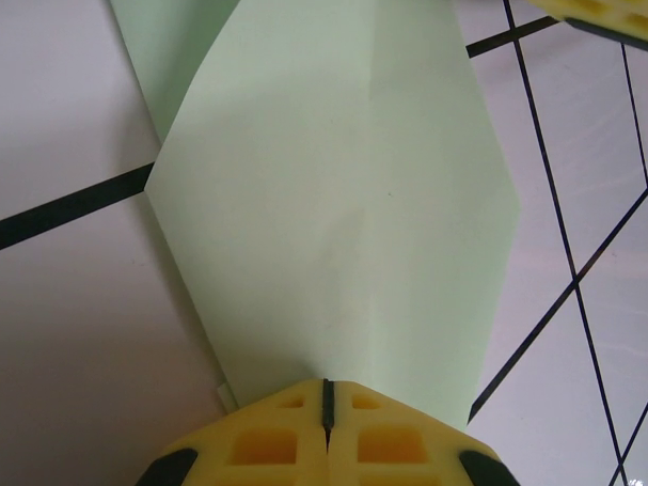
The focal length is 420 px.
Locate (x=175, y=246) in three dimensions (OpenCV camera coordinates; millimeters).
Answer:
(-27, 1, 77)

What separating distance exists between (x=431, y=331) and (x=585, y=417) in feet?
0.368

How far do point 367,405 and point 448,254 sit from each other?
60mm

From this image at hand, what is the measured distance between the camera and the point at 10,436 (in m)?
0.063

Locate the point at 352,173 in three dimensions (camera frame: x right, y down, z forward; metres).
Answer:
(0.007, -0.017, 0.104)

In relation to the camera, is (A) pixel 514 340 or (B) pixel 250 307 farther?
(A) pixel 514 340

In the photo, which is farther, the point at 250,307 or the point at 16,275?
the point at 250,307

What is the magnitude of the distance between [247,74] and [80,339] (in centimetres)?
5.9

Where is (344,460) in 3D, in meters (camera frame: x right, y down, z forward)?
(0.003, 0.032, 0.061)

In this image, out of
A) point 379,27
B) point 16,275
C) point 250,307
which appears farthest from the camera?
point 379,27

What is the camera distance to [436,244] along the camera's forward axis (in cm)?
12.1

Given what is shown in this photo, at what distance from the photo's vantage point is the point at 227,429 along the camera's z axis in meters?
0.070

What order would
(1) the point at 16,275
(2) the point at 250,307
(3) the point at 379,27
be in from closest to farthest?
(1) the point at 16,275
(2) the point at 250,307
(3) the point at 379,27

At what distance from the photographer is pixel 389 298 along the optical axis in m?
0.109

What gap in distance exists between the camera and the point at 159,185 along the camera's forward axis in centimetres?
7.6

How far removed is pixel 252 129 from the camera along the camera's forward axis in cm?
8.7

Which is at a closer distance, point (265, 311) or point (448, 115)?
point (265, 311)

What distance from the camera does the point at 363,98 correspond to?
10.6 centimetres

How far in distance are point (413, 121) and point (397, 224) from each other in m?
0.030

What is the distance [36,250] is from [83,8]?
41 mm

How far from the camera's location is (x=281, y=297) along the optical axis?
0.293ft

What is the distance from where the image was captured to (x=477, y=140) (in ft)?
0.442
